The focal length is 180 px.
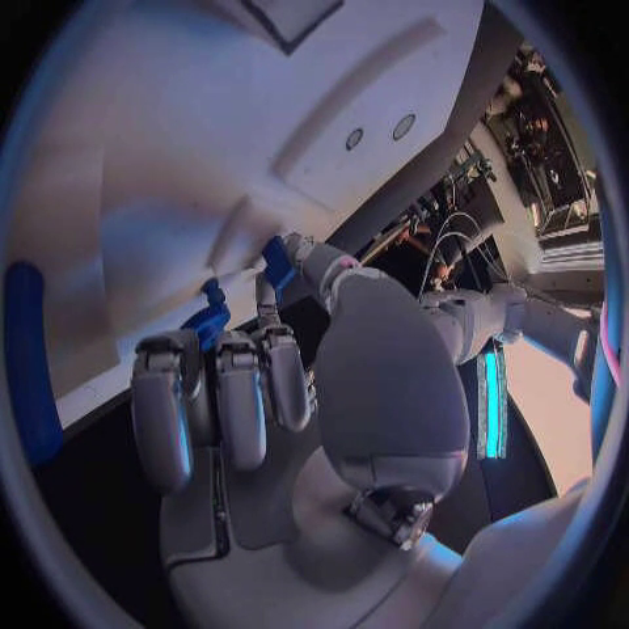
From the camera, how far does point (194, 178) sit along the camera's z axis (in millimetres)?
52

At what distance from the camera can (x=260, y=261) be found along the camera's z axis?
0.144 metres

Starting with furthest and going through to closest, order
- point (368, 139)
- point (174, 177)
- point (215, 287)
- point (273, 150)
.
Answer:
point (215, 287) → point (368, 139) → point (273, 150) → point (174, 177)

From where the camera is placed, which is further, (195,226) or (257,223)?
(257,223)

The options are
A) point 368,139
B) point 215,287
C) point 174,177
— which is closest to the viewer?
point 174,177

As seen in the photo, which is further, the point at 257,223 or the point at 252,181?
the point at 257,223

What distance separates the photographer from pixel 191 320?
0.143 metres

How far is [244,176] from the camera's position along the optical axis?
0.069 metres

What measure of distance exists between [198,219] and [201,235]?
0.011 metres

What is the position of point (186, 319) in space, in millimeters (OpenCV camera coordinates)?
(-114, 3, 140)

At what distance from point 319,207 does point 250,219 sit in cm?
6.8

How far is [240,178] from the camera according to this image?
69 mm

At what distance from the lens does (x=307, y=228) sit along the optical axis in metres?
0.156

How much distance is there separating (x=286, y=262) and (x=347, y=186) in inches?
3.05

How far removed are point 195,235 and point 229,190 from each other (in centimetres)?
2.6

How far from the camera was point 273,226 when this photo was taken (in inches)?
4.57

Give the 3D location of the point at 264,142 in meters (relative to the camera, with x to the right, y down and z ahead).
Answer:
(-0.020, -0.059, 0.060)

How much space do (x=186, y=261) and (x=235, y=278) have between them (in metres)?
0.063

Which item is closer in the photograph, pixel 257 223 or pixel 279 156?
pixel 279 156

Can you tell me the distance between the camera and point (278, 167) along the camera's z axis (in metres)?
0.077

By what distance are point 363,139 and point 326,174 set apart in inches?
1.19

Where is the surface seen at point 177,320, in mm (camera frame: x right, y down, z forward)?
(-116, 4, 128)

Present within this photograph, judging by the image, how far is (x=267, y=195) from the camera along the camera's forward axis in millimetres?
90
